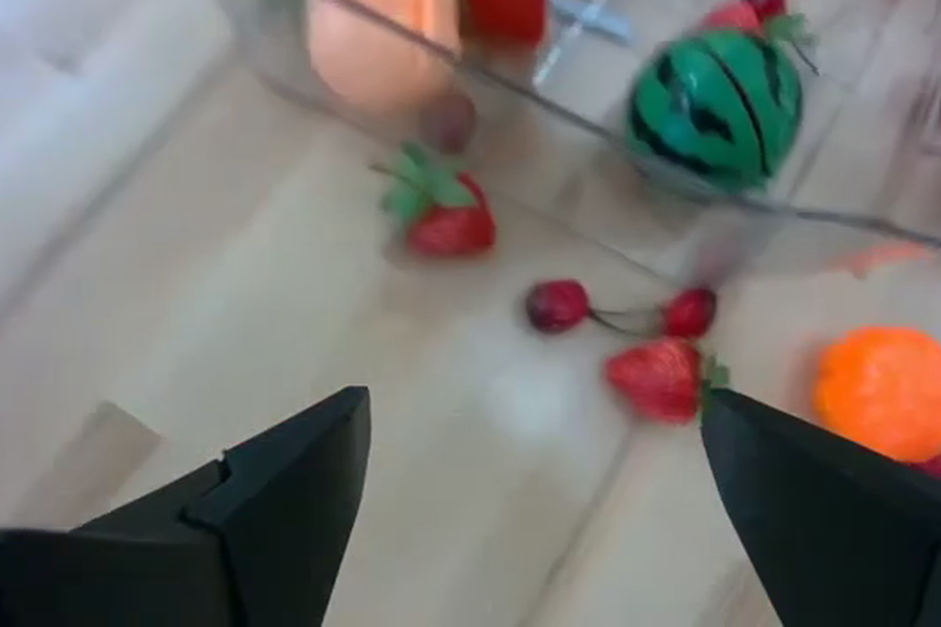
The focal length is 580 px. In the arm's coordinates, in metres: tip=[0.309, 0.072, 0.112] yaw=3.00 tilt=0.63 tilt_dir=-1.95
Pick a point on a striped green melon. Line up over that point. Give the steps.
Striped green melon: at (715, 118)
Spot straight below the gripper: (466, 437)
Offset right in the picture ≈ 0.073 m
Offset up in the picture ≈ 0.098 m
Picture right, in the arm's axes = (cos(yaw), sin(yaw)) = (cos(3.00), sin(3.00)) = (-0.990, 0.141)
Picture up, in the arm's axes = (-sin(yaw), cos(yaw)) = (-0.141, -0.990)
Move = offset right × picture right + offset up × picture up = 0.073 × (-0.990, 0.141) + 0.098 × (-0.141, -0.990) = (-0.086, -0.087) m
New position = tip + move = (0.309, 0.072) + (-0.086, -0.087) = (0.223, -0.015) m
Distance to move = √((-0.086)² + (-0.087)²) = 0.122 m
Lined up to begin with (within 0.02 m)? 0.122 ≥ 0.02, so no
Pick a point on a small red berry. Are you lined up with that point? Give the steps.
Small red berry: at (556, 299)
Spot straight below the gripper: (466, 437)
Offset right in the picture ≈ 0.031 m
Offset up in the picture ≈ 0.050 m
Picture right, in the arm's axes = (cos(yaw), sin(yaw)) = (cos(3.00), sin(3.00)) = (-0.990, 0.141)
Picture up, in the arm's axes = (-sin(yaw), cos(yaw)) = (-0.141, -0.990)
Move = offset right × picture right + offset up × picture up = 0.031 × (-0.990, 0.141) + 0.050 × (-0.141, -0.990) = (-0.038, -0.045) m
New position = tip + move = (0.309, 0.072) + (-0.038, -0.045) = (0.271, 0.027) m
Distance to move = √((-0.038)² + (-0.045)²) = 0.059 m
Lined up (within 0.02 m)? 0.059 ≥ 0.02, so no
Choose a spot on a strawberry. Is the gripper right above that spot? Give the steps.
Strawberry: at (657, 374)
Spot straight below the gripper: (466, 437)
Offset right in the picture ≈ 0.065 m
Offset up in the picture ≈ 0.020 m
Picture right, in the arm's axes = (cos(yaw), sin(yaw)) = (cos(3.00), sin(3.00)) = (-0.990, 0.141)
Picture up, in the arm's axes = (-sin(yaw), cos(yaw)) = (-0.141, -0.990)
Move = offset right × picture right + offset up × picture up = 0.065 × (-0.990, 0.141) + 0.020 × (-0.141, -0.990) = (-0.067, -0.011) m
New position = tip + move = (0.309, 0.072) + (-0.067, -0.011) = (0.242, 0.061) m
Distance to move = √((-0.067)² + (-0.011)²) = 0.068 m
Lined up (within 0.02 m)? 0.068 ≥ 0.02, so no
